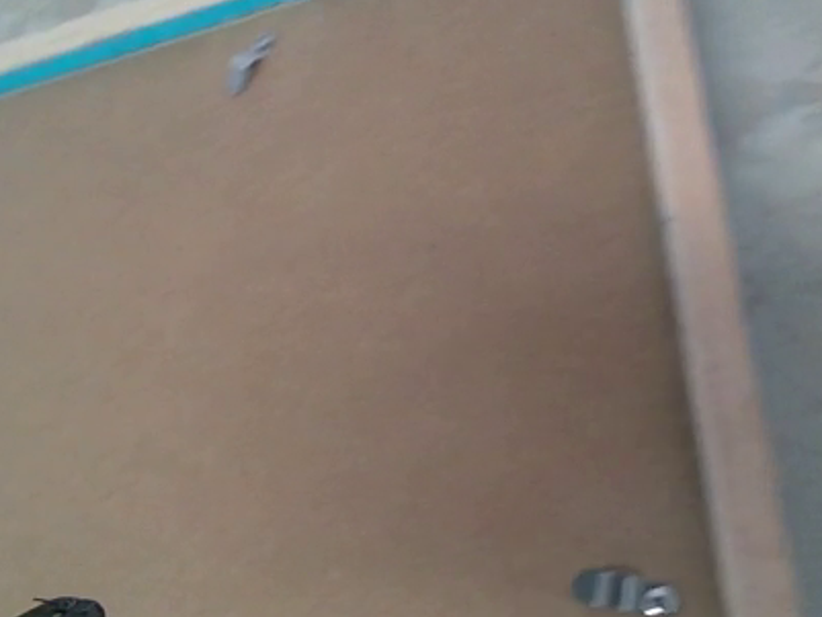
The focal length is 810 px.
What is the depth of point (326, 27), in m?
0.26
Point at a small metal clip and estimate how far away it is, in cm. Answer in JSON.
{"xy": [628, 593], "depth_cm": 18.3}
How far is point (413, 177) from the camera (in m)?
0.23
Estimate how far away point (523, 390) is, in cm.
20.7
